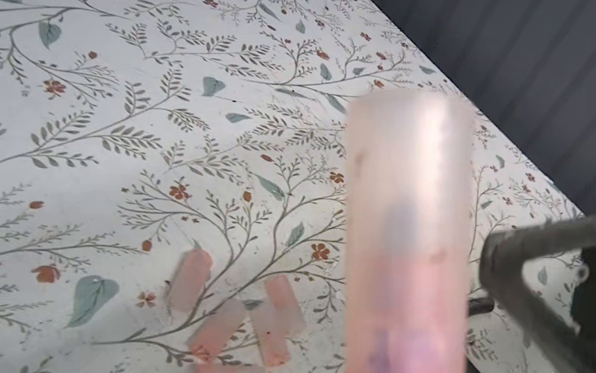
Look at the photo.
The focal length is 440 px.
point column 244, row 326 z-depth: 0.276 meters.
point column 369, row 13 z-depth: 0.706 meters.
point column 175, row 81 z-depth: 0.420 meters.
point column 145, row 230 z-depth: 0.305 meters.
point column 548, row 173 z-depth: 0.613 meters.
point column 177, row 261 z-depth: 0.295 meters.
